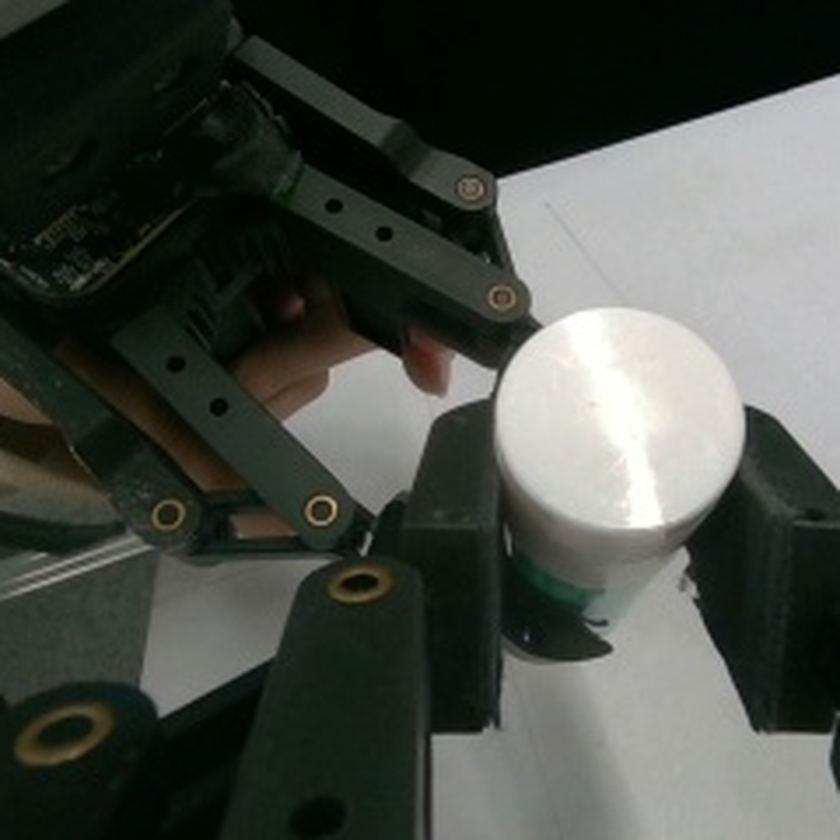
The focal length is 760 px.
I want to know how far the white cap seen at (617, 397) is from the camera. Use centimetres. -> roughly 8.9 cm
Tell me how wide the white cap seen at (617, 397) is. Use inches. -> roughly 1.1 in
